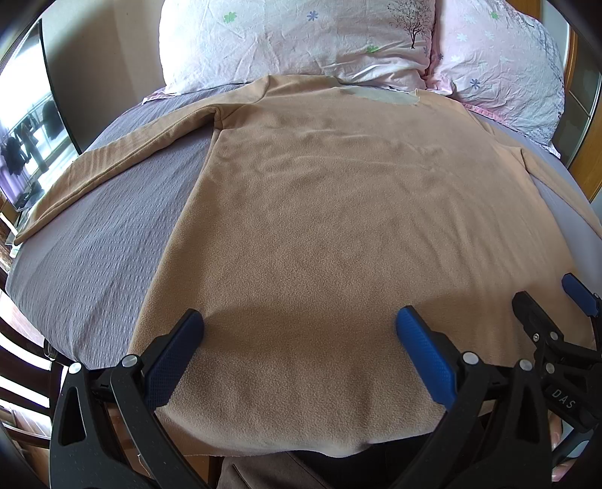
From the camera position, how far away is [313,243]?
0.14m

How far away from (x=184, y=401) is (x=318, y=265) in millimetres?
104

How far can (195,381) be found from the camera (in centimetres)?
9.1

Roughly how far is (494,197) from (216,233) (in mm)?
249

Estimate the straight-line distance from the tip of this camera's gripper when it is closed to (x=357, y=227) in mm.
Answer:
60

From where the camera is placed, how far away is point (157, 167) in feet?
0.65

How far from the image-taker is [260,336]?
10.6cm

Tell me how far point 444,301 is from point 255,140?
0.20 m

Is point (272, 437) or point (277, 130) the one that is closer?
point (272, 437)

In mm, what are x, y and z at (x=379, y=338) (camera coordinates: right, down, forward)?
(40, 47, 104)

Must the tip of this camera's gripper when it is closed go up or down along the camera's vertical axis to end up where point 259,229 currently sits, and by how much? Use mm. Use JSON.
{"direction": "up", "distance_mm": 44}

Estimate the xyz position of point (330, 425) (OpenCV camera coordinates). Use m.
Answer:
(0.014, 0.081, 0.080)

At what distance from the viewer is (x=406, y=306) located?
0.343 feet

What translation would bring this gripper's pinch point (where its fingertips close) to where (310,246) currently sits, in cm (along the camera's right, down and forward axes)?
(0.7, -3.4, 0.5)

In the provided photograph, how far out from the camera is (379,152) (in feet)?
0.64

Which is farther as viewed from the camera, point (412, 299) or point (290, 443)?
point (412, 299)

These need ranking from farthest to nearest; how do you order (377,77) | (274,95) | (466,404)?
(377,77), (274,95), (466,404)

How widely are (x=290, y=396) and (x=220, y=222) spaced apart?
0.11m

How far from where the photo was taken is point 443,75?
304 mm

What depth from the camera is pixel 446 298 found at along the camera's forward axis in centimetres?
11.4

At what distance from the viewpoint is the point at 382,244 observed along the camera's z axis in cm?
13.6

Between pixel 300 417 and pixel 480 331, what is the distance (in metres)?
0.11

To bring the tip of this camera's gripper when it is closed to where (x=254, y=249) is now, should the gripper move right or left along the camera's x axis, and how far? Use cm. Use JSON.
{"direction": "left", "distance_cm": 2.7}

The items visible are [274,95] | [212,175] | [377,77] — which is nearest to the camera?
[212,175]

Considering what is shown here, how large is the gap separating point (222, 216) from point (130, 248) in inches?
3.05

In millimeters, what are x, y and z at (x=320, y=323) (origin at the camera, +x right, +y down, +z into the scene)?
(10, 39, 110)
